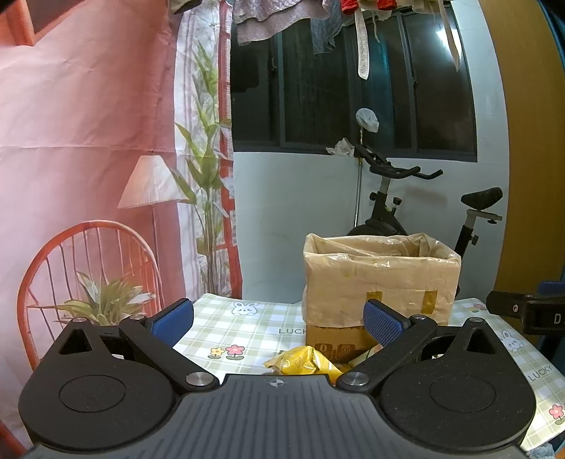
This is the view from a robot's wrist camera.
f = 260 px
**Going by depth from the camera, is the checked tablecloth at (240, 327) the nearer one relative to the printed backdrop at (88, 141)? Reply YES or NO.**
NO

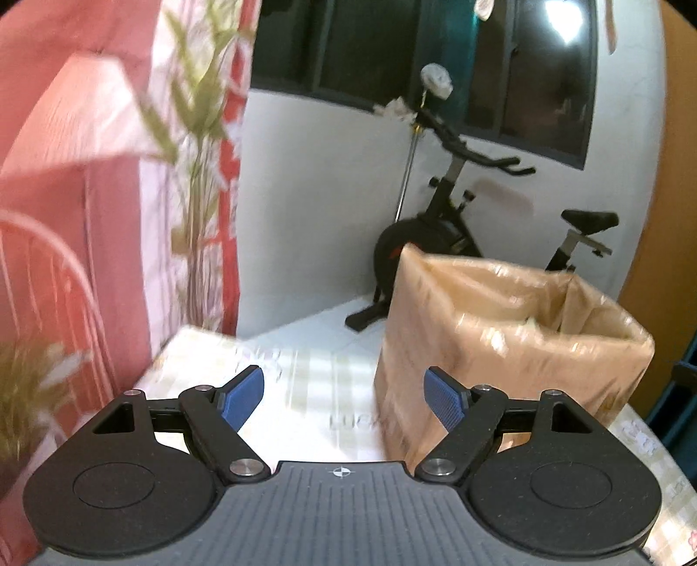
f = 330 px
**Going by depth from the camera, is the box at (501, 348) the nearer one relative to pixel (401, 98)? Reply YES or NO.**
YES

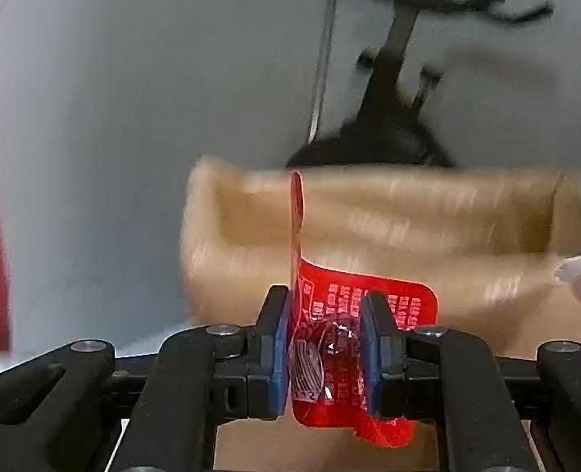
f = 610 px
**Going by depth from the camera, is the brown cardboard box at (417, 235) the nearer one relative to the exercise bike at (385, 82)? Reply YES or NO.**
YES

